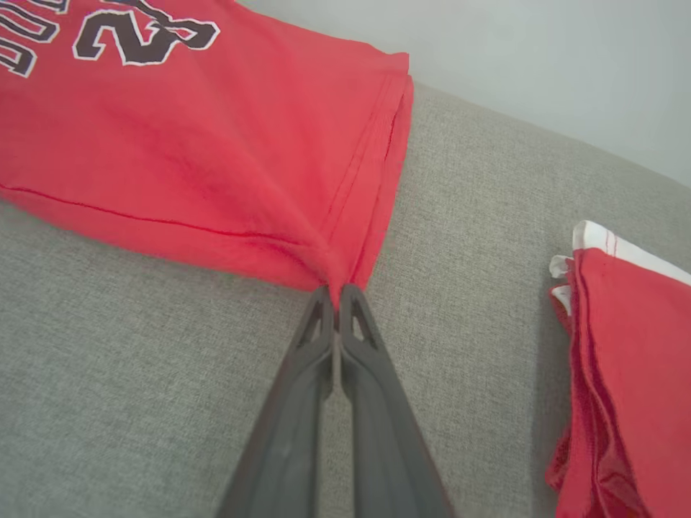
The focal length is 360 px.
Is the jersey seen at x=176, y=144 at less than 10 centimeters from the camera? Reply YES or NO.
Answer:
NO
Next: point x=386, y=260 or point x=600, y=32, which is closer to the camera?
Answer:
point x=386, y=260
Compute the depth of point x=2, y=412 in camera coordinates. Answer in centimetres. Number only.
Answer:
12.4
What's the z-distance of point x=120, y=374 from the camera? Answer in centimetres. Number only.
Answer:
13.7
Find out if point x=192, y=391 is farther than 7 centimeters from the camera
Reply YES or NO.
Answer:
YES
